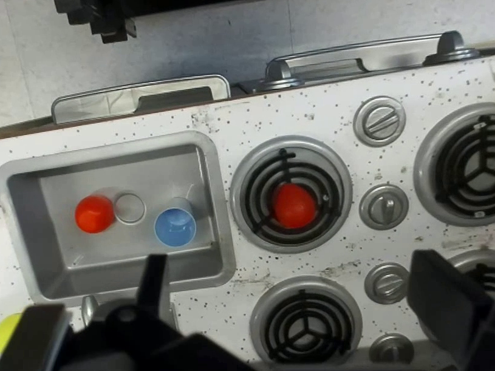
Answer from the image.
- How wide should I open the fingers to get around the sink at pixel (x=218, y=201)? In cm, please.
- 17.1 cm
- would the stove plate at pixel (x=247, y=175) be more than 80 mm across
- Yes
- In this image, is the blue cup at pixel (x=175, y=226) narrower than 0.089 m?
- Yes
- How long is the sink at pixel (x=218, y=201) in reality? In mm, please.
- 241 mm
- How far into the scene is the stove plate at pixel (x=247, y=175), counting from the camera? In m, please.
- 0.475 m
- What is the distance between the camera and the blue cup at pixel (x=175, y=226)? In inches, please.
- 19.7 in
